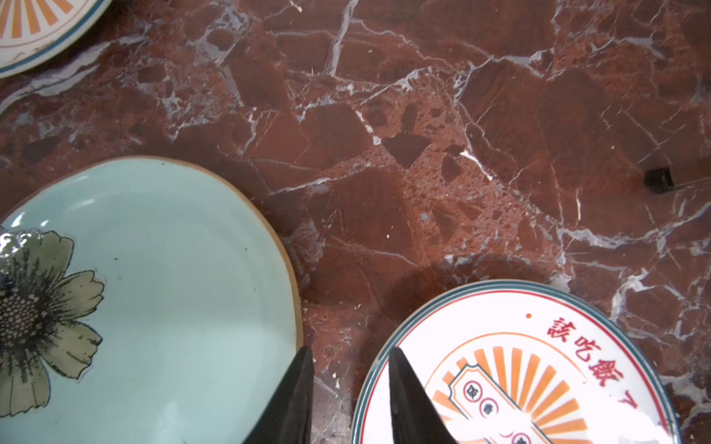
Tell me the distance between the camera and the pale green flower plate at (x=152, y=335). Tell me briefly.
About 15.2cm.

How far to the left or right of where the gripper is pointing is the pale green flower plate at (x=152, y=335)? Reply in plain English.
Roughly 12.3cm to the left for the pale green flower plate at (x=152, y=335).

